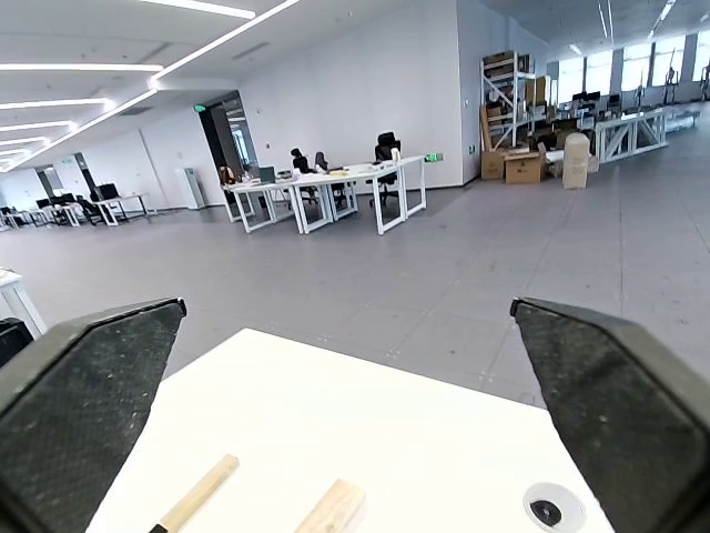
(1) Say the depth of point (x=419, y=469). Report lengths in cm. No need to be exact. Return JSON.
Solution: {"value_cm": 41}
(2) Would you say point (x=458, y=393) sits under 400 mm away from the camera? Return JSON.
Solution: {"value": false}
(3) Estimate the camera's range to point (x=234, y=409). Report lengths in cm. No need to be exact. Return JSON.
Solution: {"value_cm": 57}
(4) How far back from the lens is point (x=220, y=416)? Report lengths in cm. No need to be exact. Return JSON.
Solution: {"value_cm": 56}
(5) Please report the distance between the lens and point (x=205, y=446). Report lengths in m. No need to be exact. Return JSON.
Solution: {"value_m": 0.51}
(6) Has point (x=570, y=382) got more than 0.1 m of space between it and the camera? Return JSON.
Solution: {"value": false}
